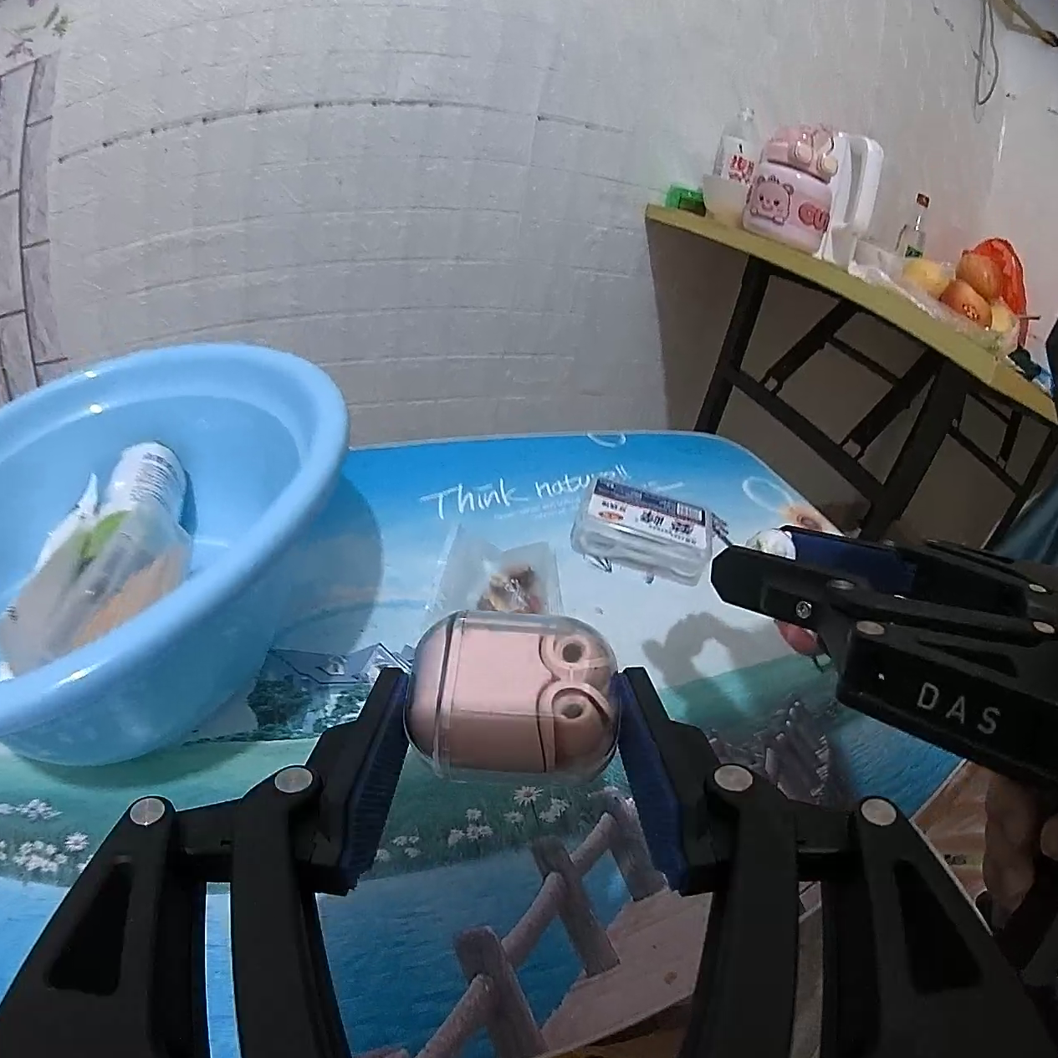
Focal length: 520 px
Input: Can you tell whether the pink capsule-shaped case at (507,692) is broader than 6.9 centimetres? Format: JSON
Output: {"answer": false}
